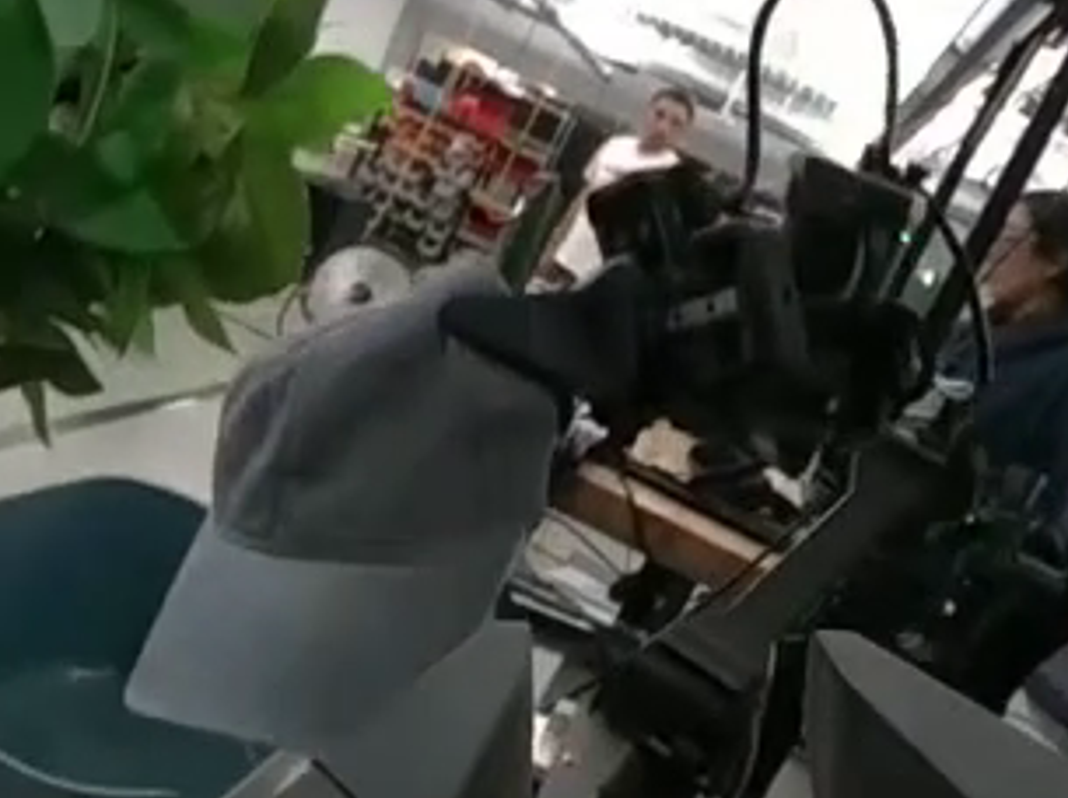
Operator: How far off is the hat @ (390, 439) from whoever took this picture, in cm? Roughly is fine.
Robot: 42cm
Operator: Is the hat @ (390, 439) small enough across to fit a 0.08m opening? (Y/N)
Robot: N
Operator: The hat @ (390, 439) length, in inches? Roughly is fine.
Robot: 8in
